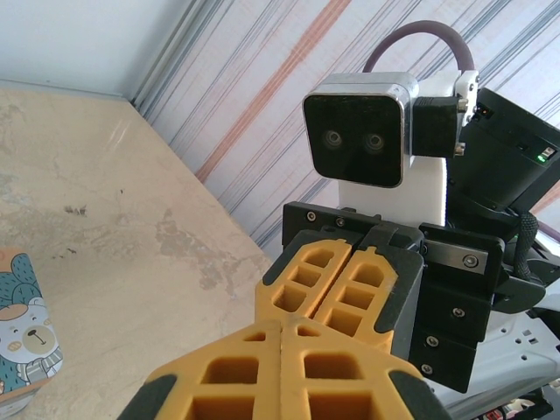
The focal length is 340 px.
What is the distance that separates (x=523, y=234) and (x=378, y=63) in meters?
0.559

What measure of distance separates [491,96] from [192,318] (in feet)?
1.470

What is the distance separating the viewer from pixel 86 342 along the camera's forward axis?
373mm

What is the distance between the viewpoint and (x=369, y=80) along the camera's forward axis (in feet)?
0.438

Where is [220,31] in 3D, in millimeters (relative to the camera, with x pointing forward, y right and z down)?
(789, -132, -414)

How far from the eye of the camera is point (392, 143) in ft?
0.427

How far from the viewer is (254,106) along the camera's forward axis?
0.791m

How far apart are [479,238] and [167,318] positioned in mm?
422

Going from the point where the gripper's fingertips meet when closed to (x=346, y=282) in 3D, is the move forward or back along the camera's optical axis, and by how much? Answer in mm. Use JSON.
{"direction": "forward", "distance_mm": 31}

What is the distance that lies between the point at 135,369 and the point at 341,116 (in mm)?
384

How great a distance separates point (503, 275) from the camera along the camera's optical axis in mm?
223

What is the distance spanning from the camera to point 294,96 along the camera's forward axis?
75.3cm

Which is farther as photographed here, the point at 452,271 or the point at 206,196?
the point at 206,196

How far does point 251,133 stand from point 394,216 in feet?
2.209

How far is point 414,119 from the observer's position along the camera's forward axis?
131mm

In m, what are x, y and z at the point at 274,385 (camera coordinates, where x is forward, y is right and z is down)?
(0.060, 0.000, 0.031)

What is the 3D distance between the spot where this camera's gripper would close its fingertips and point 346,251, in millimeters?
56

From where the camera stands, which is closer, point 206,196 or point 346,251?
point 346,251

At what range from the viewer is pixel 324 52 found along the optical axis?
28.17 inches

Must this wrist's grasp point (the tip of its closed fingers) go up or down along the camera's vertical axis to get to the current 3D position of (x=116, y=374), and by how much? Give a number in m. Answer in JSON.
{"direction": "down", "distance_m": 0.146}

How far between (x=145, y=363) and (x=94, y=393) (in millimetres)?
65

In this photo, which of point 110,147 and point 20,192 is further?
point 110,147

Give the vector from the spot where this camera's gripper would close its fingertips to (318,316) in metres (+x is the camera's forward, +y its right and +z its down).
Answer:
(0.021, 0.012, 0.001)

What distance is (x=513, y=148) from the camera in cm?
17.9

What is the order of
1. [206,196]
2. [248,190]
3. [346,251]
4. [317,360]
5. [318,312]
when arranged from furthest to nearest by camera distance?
1. [248,190]
2. [206,196]
3. [346,251]
4. [318,312]
5. [317,360]

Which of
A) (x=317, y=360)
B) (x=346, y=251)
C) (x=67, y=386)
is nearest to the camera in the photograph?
(x=317, y=360)

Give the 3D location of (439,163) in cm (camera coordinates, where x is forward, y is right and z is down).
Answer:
(14.5, 6.9, -2.0)
